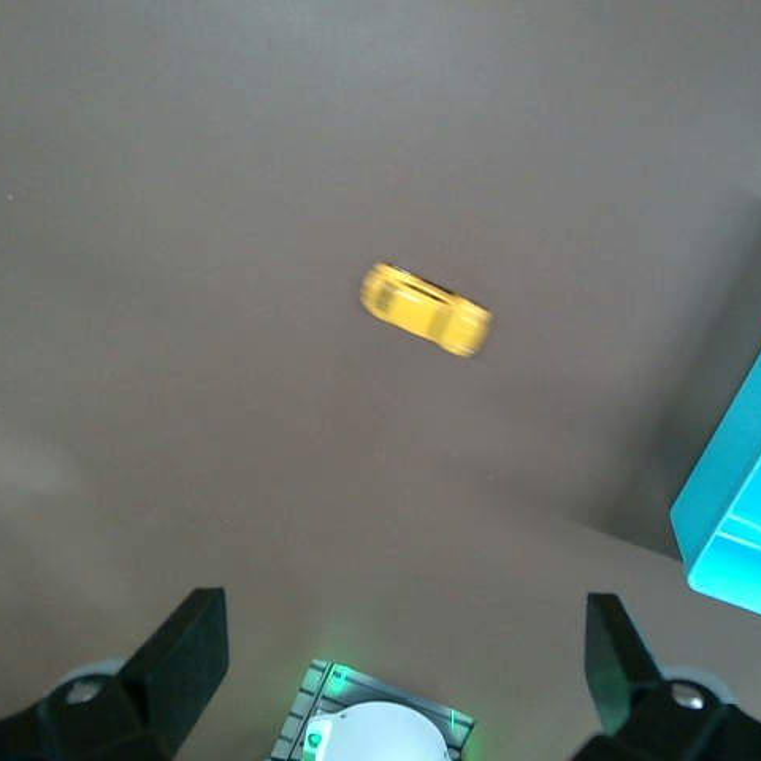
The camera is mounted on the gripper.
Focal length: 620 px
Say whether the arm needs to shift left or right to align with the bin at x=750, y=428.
right
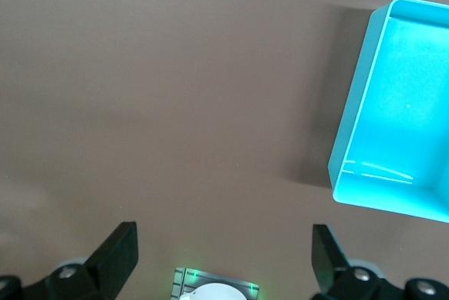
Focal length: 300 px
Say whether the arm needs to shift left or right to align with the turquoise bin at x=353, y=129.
right
